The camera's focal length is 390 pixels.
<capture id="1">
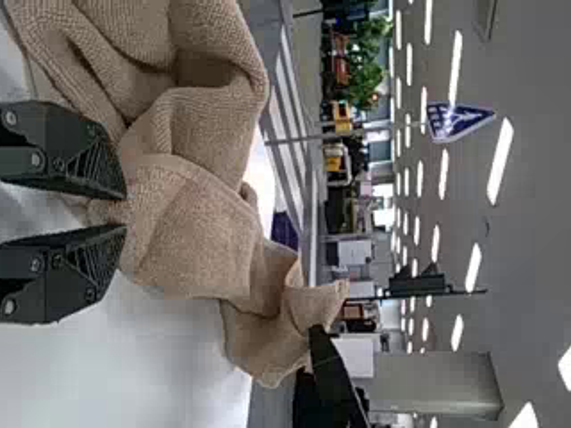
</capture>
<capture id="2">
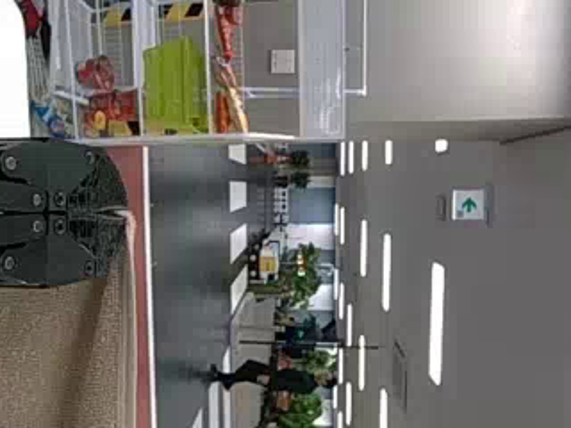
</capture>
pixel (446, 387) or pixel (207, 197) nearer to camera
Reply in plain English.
Between pixel (207, 197) and pixel (446, 387), the nearer to the camera turns out to be pixel (446, 387).
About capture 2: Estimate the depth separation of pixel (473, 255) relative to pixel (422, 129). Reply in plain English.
From the viewpoint, pixel (473, 255) is farther than pixel (422, 129) by approximately 1.03 m.
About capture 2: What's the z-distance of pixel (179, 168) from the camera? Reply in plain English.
The camera sees pixel (179, 168) at a depth of 4.04 m.
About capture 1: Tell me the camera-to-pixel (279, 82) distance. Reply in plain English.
Seen from the camera, pixel (279, 82) lies at a depth of 5.29 m.
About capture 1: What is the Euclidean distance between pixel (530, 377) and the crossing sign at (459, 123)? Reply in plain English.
The 3D distance between pixel (530, 377) and the crossing sign at (459, 123) comes to 3.44 m.
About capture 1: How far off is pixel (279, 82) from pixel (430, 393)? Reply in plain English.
The distance of pixel (430, 393) from pixel (279, 82) is about 5.19 m.
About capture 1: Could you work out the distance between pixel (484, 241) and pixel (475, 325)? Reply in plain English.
Pixel (484, 241) and pixel (475, 325) sit about 1.77 m from each other.
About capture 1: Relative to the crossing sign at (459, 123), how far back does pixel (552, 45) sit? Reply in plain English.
Compared with the crossing sign at (459, 123), pixel (552, 45) is farther from the lens by 0.49 m.
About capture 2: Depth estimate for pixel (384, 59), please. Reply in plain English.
Relative to the camera, pixel (384, 59) sits at a depth of 2.06 m.
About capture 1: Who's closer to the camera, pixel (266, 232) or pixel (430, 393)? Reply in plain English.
Out of pixel (266, 232) and pixel (430, 393), closest to the camera is pixel (266, 232).
